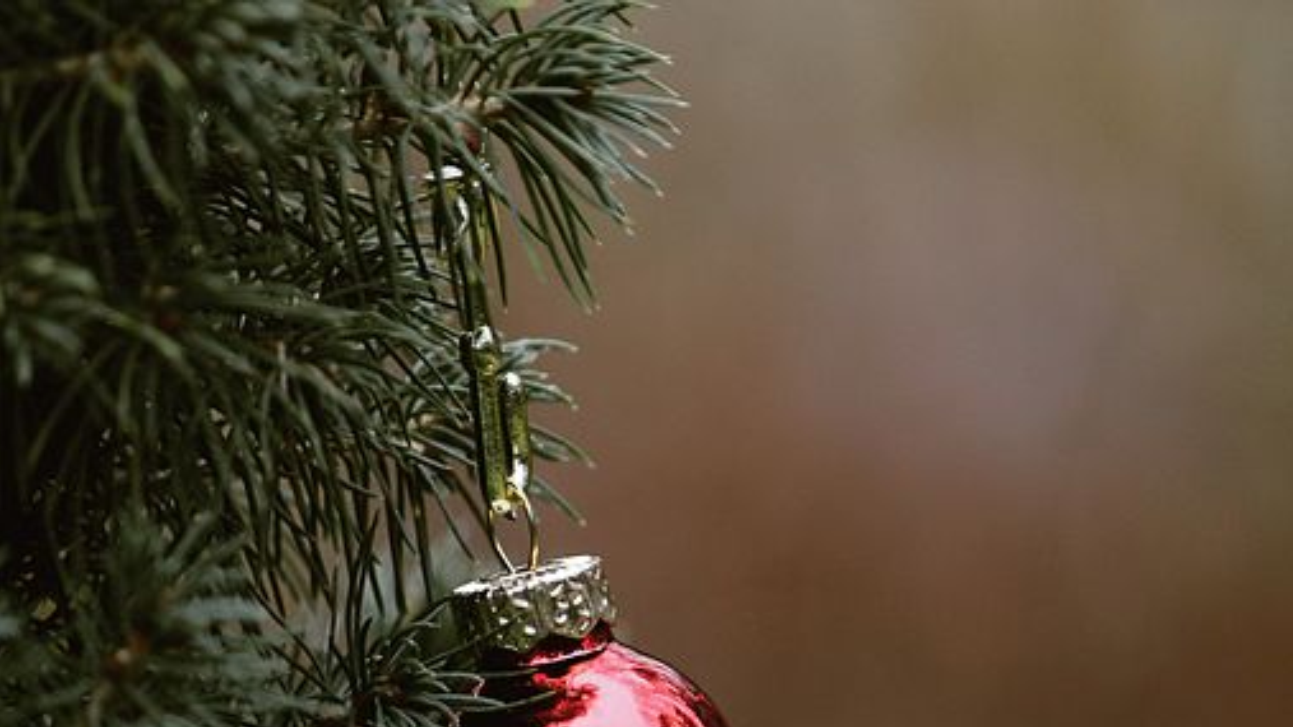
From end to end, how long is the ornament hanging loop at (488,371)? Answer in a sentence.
The longest measurement of the ornament hanging loop at (488,371) is around 4.7 cm.
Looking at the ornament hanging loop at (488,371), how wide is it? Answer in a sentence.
A gripper closing on the ornament hanging loop at (488,371) needs an opening of about 0.5 cm.
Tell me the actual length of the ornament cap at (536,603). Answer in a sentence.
Taking its longest dimension, the ornament cap at (536,603) measures about 1.8 cm.
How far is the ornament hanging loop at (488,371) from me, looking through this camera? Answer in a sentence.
Relative to the camera, the ornament hanging loop at (488,371) sits at a depth of 32.8 cm.
